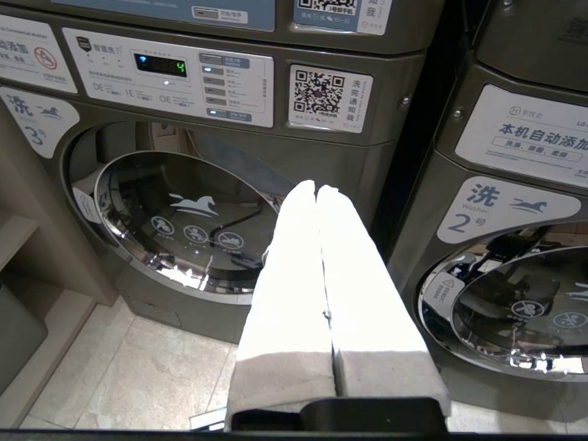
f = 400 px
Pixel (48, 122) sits 0.640 m from the camera.
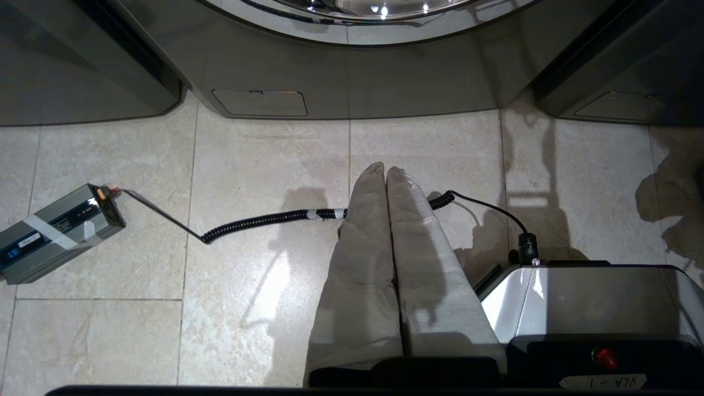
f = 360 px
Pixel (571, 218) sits 0.757 m from the camera.
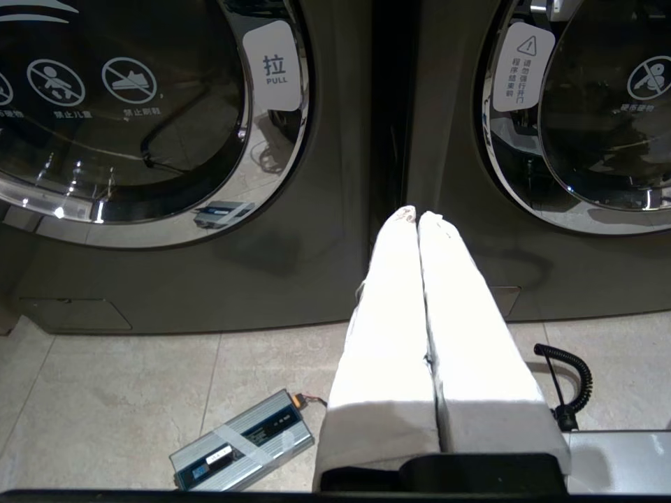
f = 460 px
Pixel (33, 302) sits 0.861 m from the camera.
